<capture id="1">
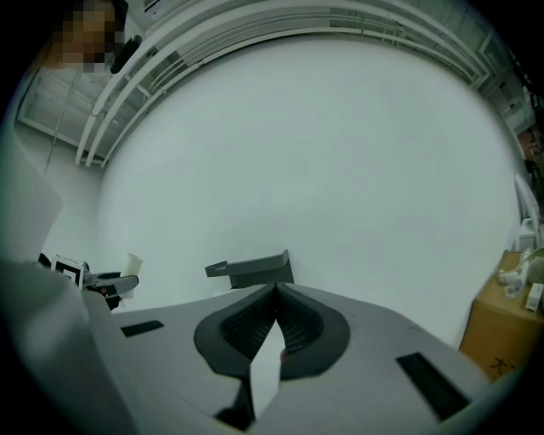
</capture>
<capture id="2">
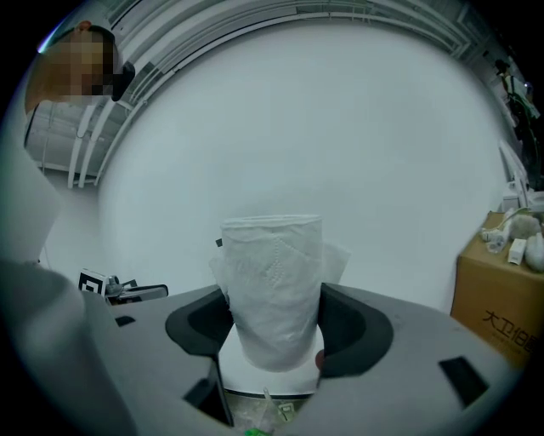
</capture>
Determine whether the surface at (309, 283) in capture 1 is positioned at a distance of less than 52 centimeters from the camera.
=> Yes.
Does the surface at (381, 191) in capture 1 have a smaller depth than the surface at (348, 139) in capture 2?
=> Yes.
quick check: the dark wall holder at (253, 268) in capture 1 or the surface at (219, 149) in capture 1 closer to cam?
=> The dark wall holder at (253, 268) in capture 1.
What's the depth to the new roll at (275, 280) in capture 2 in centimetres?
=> 7.5 centimeters.
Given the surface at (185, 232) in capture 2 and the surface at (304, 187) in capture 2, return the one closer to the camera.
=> The surface at (304, 187) in capture 2.
